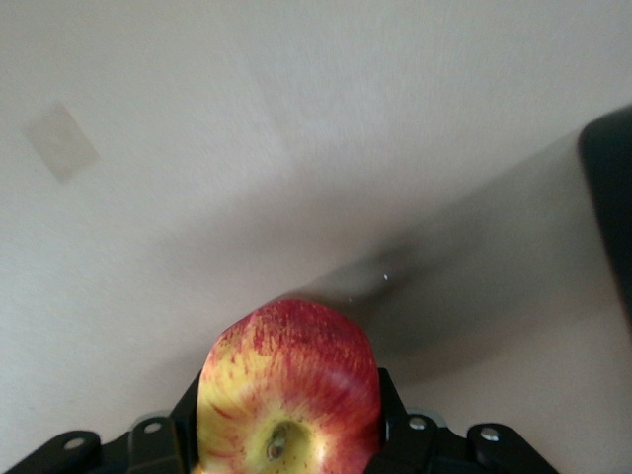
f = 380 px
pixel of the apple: <286, 381>
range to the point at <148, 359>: 189 mm.
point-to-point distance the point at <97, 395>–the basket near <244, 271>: Not in frame.
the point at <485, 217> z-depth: 174 mm.
